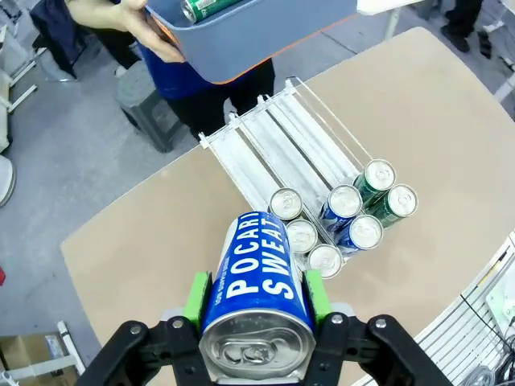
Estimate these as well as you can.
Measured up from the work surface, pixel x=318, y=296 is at 16.1 in.
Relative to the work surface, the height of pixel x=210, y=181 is 0.0 in.
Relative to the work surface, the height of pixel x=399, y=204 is 5.6 in.
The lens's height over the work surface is 21.9 in.
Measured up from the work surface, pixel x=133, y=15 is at 13.1 in.
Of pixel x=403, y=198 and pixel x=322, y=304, pixel x=322, y=304 is higher.
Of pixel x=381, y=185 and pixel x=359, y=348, pixel x=359, y=348 is higher.
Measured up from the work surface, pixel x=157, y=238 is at 0.0 in.
